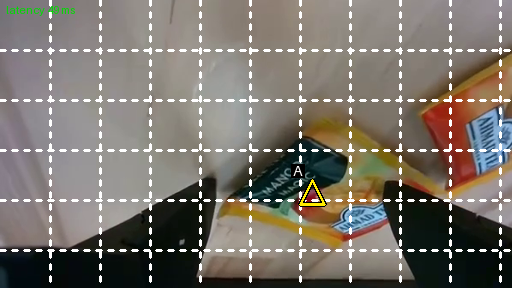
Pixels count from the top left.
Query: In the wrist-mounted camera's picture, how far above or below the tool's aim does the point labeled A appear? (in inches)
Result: 0.1 in down.
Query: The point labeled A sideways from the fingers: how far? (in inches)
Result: 0.2 in to the right.
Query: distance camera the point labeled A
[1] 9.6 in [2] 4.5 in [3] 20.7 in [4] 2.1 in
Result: 2
